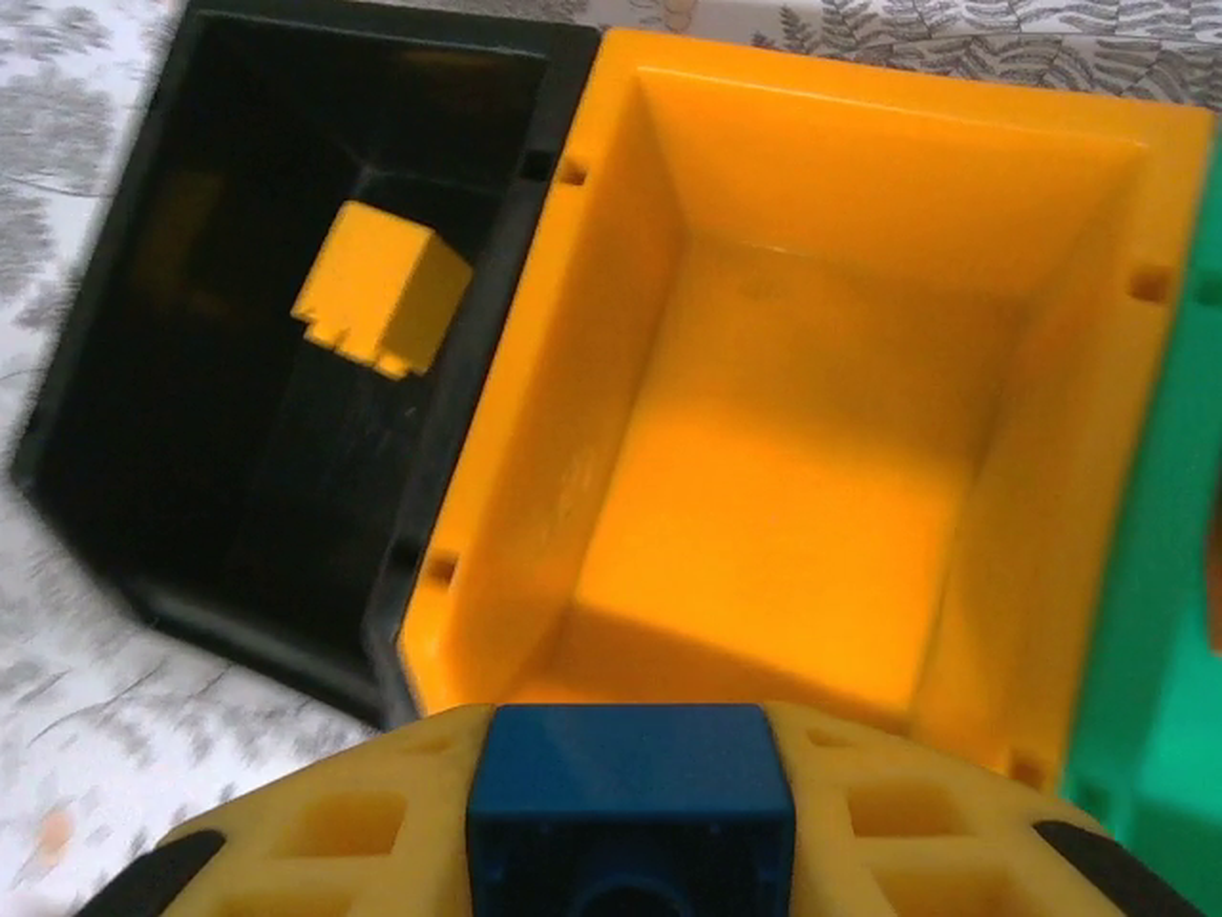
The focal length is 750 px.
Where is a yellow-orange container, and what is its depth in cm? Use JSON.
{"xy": [799, 444], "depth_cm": 21.4}
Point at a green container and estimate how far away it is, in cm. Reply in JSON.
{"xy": [1142, 768], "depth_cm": 12.0}
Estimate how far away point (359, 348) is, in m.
0.22
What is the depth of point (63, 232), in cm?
29.9
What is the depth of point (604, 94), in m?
0.16
